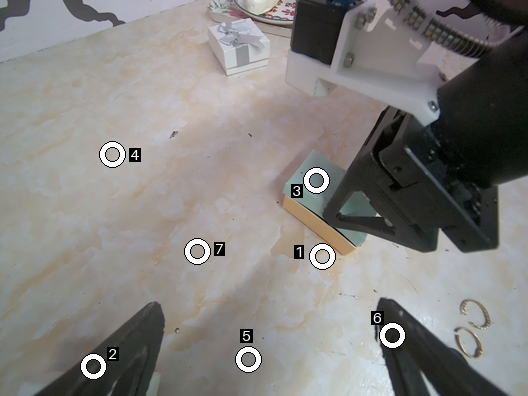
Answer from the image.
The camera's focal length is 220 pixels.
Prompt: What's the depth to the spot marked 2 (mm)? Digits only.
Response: 65

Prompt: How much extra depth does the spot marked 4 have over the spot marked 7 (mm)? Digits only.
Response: 50

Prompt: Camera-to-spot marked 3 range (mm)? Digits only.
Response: 201

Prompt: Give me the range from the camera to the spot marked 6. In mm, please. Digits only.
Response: 85

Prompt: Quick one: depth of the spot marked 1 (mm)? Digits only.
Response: 216

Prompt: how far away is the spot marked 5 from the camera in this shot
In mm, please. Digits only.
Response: 178

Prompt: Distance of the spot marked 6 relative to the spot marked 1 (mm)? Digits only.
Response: 131

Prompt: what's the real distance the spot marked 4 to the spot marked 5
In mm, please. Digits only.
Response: 252

